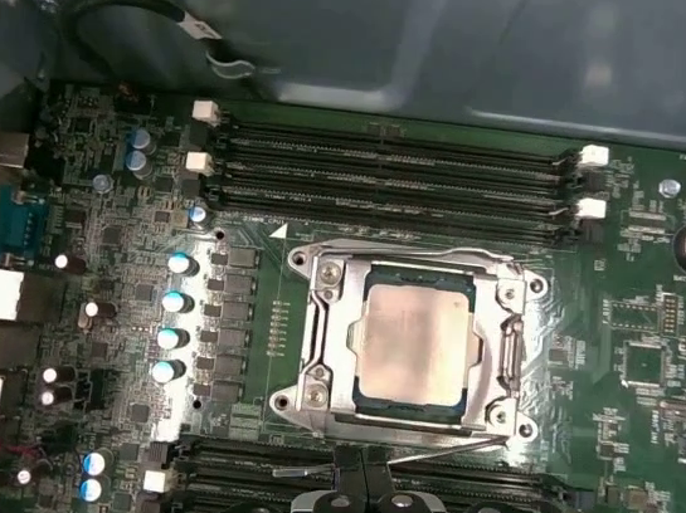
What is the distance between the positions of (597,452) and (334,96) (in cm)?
17.4

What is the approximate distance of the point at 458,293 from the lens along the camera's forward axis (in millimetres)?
189

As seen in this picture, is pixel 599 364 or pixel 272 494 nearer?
pixel 272 494

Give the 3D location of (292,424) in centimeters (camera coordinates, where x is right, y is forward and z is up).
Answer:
(-1.9, 18.7, -6.4)

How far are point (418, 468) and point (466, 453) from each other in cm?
1.9

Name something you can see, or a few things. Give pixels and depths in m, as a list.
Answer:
- lowered thin silver cpu cover (510,347): 0.189 m
- green motherboard (81,157): 0.199 m
- silvery-beige cpu (413,343): 0.186 m

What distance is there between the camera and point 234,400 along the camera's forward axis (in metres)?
0.182

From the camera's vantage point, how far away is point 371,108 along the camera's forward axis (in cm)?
20.7

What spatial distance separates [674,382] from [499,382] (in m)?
0.072

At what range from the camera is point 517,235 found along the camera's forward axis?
19.9cm

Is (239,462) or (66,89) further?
(66,89)

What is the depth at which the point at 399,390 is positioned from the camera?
18.4 centimetres

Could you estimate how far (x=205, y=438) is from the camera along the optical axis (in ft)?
0.600

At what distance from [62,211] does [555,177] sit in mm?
197

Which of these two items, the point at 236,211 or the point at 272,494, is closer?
the point at 272,494

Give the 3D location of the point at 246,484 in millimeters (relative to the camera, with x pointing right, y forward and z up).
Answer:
(-36, 181, -85)

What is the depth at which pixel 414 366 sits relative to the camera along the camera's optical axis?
0.185 metres

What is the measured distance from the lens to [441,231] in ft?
0.655
